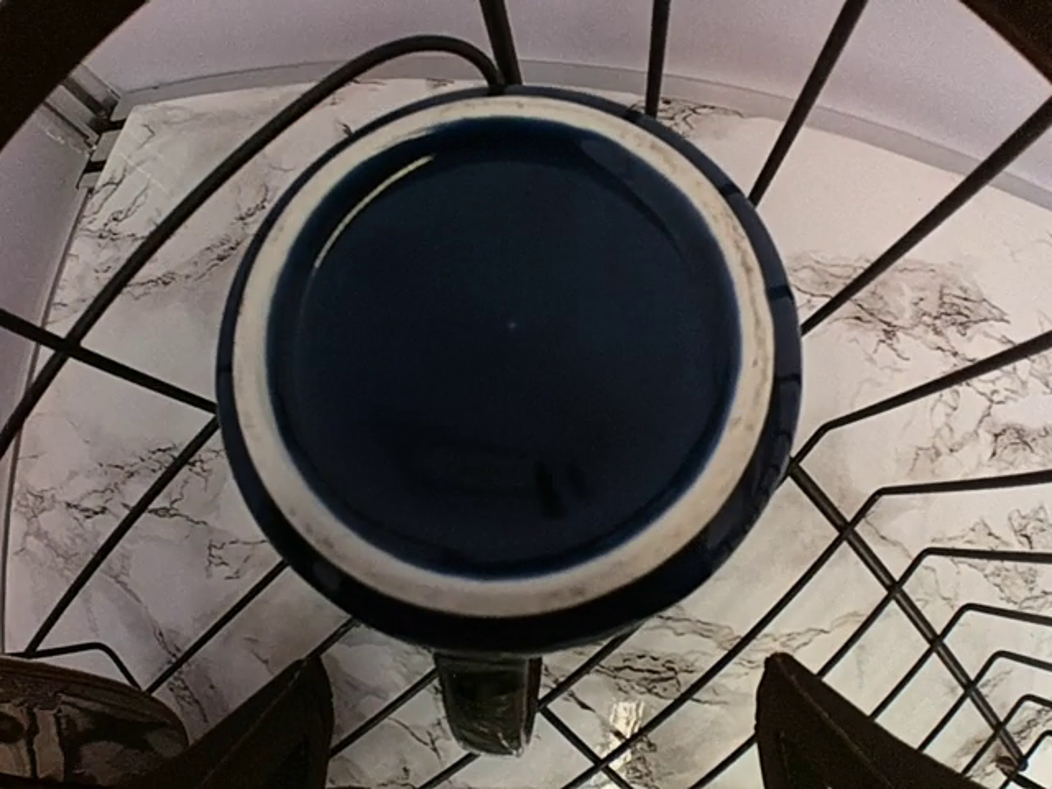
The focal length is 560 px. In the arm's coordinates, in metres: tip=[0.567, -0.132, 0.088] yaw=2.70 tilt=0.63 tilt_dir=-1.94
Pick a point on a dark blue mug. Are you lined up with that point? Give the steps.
Dark blue mug: at (510, 344)
Going straight down, the gripper lands at: (541, 693)
Gap right in the image ≈ 0.000 m
Gap up in the image ≈ 0.054 m
Image right, in the arm's axes = (cos(yaw), sin(yaw)) = (cos(2.70), sin(2.70)) = (-0.904, 0.427)
Image up, in the arm's axes = (-sin(yaw), cos(yaw)) = (-0.427, -0.904)
Move = gap right × image right + gap up × image up = 0.000 × (-0.904, 0.427) + 0.054 × (-0.427, -0.904) = (-0.023, -0.049) m
Target = tip + move = (0.567, -0.132) + (-0.023, -0.049) = (0.544, -0.181) m
Length of the move = √((-0.023)² + (-0.049)²) = 0.054 m
Lined up (within 0.02 m)? 0.054 ≥ 0.02, so no
